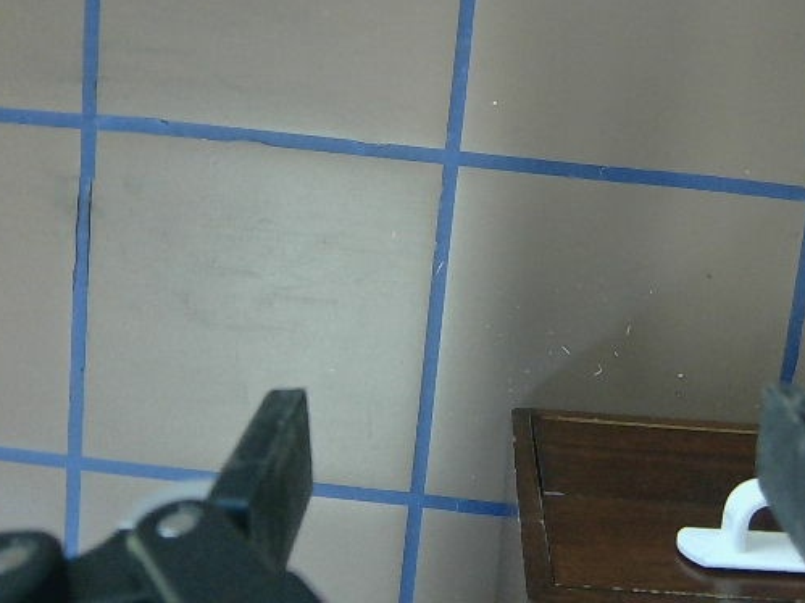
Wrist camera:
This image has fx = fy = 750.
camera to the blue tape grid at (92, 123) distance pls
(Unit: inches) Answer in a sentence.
Its depth is about 19.4 in.
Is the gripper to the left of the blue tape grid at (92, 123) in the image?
Nope
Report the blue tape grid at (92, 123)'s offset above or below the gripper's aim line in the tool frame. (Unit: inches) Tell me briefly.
Estimate: 1.1 in up.
